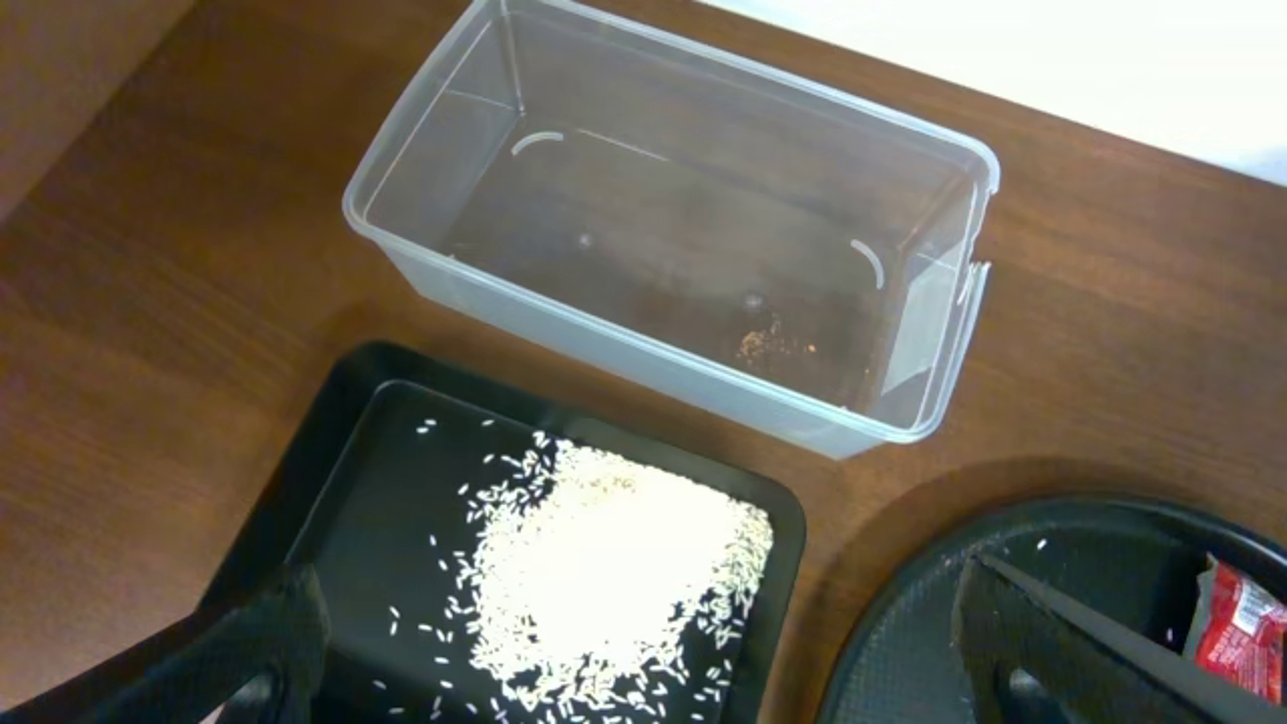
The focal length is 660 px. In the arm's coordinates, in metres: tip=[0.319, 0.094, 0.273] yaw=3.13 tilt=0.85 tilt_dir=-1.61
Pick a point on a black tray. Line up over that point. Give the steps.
Black tray: pixel (358, 499)
Going straight down, the gripper lands at: (622, 620)
Error right in the image ≈ -0.152 m
Error up in the image ≈ 0.062 m
Image right, in the arm's axes = (cos(yaw), sin(yaw)) = (cos(3.13), sin(3.13)) = (-1.000, 0.012)
Image up, in the arm's axes = (-sin(yaw), cos(yaw)) = (-0.012, -1.000)
Move = error right × image right + error up × image up = -0.152 × (-1.000, 0.012) + 0.062 × (-0.012, -1.000) = (0.151, -0.064) m
Goal = tip + move = (0.319, 0.094) + (0.151, -0.064) = (0.470, 0.030) m
Distance to move = √(0.151² + (-0.064)²) = 0.164 m
Already lined up (within 0.02 m)? 0.164 ≥ 0.02, so no
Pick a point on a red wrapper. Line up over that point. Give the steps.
Red wrapper: pixel (1239, 620)
Going straight down, the gripper lands at: (622, 620)
Error right in the image ≈ 0.332 m
Error up in the image ≈ 0.003 m
Image right, in the arm's axes = (cos(yaw), sin(yaw)) = (cos(3.13), sin(3.13)) = (-1.000, 0.012)
Image up, in the arm's axes = (-sin(yaw), cos(yaw)) = (-0.012, -1.000)
Move = error right × image right + error up × image up = 0.332 × (-1.000, 0.012) + 0.003 × (-0.012, -1.000) = (-0.332, 0.001) m
Goal = tip + move = (0.319, 0.094) + (-0.332, 0.001) = (-0.013, 0.095) m
Distance to move = √((-0.332)² + 0.001²) = 0.332 m
Already lined up (within 0.02 m)? 0.332 ≥ 0.02, so no
